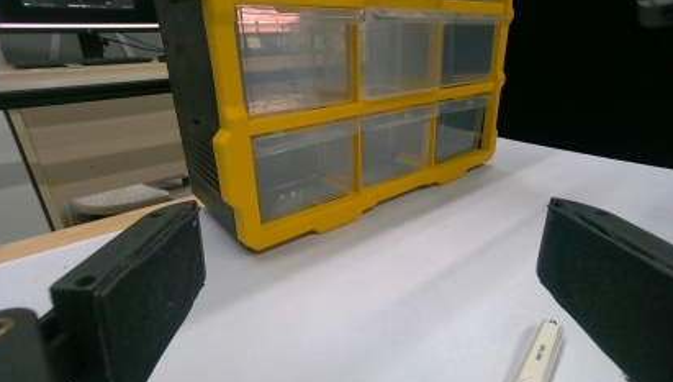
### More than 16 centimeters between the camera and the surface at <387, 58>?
yes

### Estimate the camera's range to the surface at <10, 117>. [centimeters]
104.7 centimeters

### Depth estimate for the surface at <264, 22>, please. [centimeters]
26.8 centimeters

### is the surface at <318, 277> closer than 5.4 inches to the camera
no

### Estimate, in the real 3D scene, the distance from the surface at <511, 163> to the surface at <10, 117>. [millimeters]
1352 millimeters

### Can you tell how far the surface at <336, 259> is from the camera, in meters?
0.311 meters

